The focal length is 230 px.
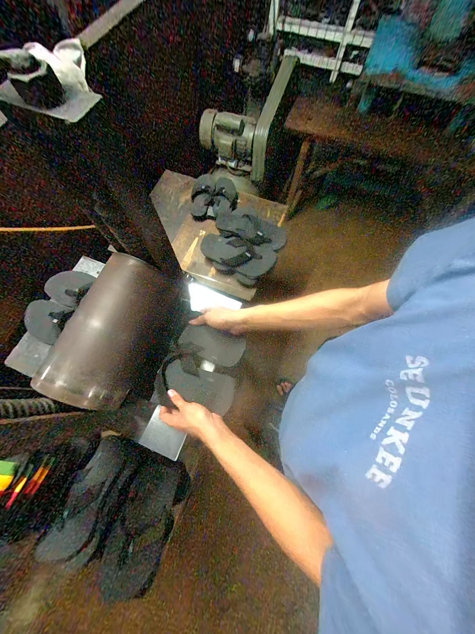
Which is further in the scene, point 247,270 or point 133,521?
point 247,270

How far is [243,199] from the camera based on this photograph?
1.025 m

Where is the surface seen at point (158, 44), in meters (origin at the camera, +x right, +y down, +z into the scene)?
(-0.323, -1.110, 0.940)

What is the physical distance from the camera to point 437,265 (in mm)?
249

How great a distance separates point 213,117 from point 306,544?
60.74 inches

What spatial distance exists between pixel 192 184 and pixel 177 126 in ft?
1.345

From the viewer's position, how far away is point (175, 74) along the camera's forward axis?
1.021m

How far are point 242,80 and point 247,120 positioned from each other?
6.77 inches

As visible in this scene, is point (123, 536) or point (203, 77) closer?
point (123, 536)

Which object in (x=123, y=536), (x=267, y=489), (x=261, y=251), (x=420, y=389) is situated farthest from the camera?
(x=261, y=251)

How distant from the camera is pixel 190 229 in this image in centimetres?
100.3

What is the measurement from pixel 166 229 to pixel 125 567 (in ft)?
3.263

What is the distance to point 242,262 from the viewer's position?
2.848 feet

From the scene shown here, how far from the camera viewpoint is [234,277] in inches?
34.77

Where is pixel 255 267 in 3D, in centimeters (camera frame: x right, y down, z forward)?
(6.7, -18.9, 87.4)

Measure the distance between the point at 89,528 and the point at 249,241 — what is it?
0.834m

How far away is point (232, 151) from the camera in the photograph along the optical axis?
127.2 centimetres

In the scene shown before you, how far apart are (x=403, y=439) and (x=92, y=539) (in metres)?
0.366

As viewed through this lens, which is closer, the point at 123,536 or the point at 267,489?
the point at 123,536

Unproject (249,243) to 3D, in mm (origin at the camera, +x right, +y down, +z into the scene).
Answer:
(47, -275, 866)

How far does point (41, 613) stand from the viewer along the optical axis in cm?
20.5

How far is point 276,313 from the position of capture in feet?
1.589

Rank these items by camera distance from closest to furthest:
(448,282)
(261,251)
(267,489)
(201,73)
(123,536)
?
(448,282), (123,536), (267,489), (261,251), (201,73)
